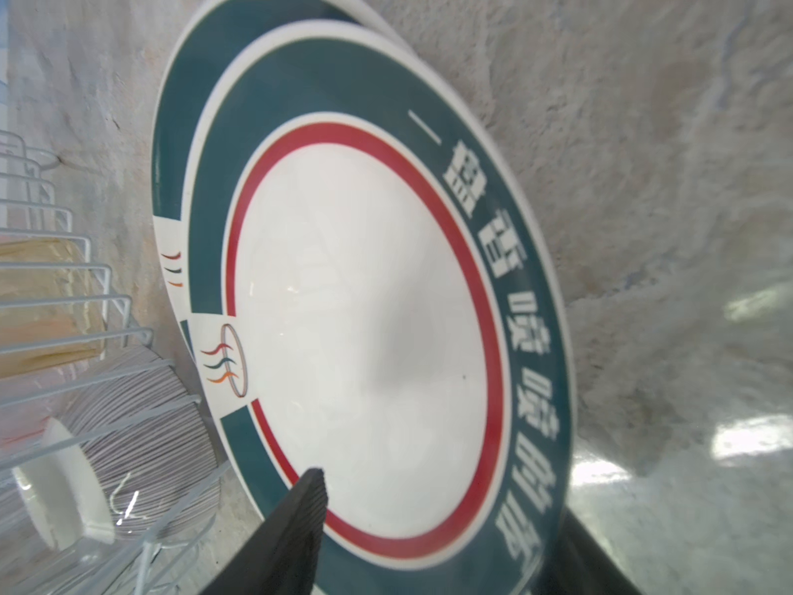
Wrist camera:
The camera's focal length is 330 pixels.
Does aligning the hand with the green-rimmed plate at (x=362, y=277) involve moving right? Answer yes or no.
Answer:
No
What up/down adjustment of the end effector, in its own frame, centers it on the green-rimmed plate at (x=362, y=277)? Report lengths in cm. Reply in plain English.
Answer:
The end-effector-frame vertical offset from the gripper line to the green-rimmed plate at (x=362, y=277) comes out to 4.2 cm up.
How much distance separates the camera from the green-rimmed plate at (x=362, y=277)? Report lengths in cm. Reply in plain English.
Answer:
The depth at the green-rimmed plate at (x=362, y=277) is 11.3 cm.
